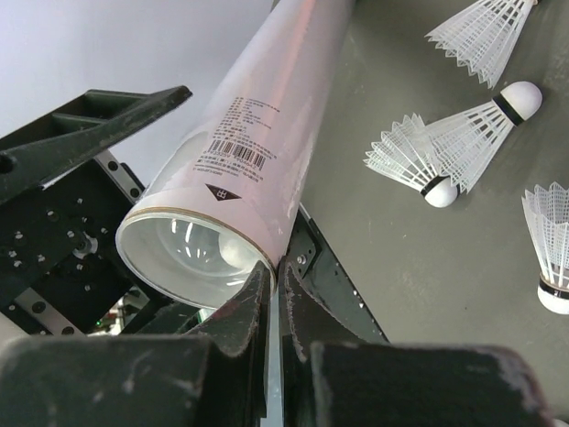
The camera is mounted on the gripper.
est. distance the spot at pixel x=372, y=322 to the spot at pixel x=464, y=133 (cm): 23.5
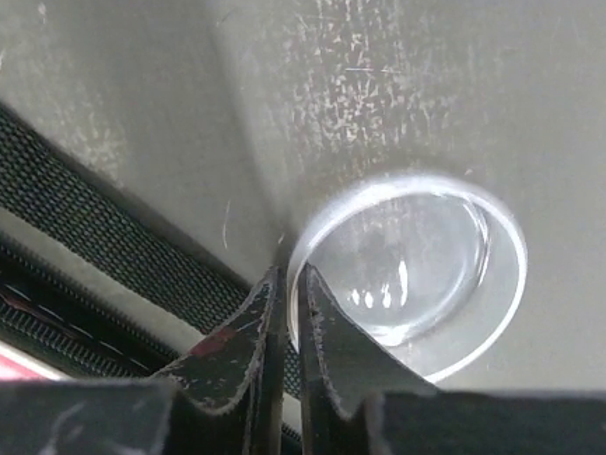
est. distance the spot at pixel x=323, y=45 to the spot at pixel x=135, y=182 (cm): 5.6
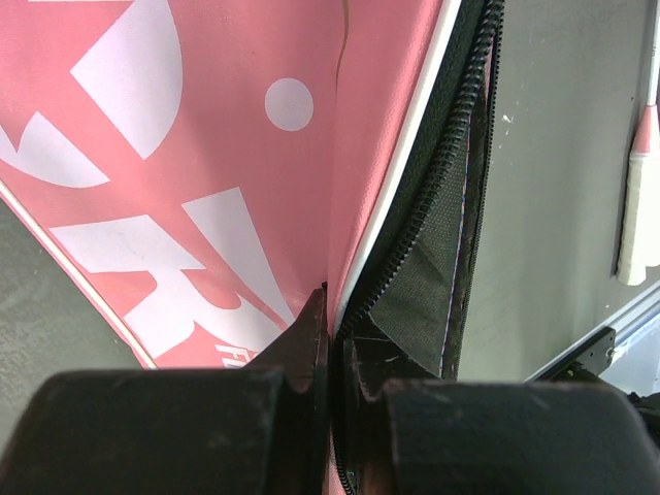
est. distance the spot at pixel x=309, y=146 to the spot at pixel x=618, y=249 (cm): 44.1
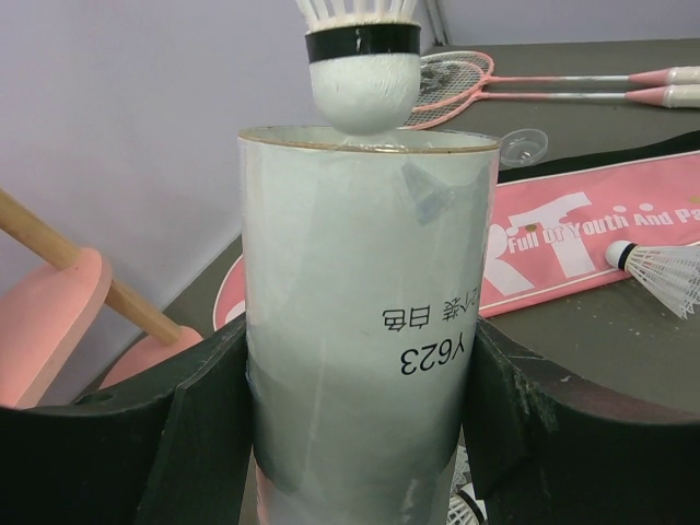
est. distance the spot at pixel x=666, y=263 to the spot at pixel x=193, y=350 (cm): 38.9
